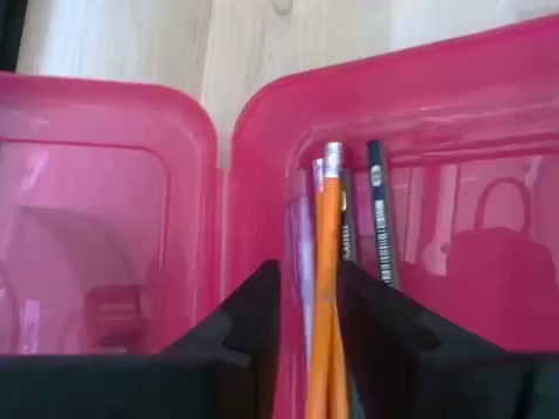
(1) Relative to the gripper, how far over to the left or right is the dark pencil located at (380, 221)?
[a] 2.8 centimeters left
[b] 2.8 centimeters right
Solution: [b] 2.8 centimeters right
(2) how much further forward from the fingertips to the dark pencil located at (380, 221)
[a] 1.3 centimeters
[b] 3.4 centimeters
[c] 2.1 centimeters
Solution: [b] 3.4 centimeters
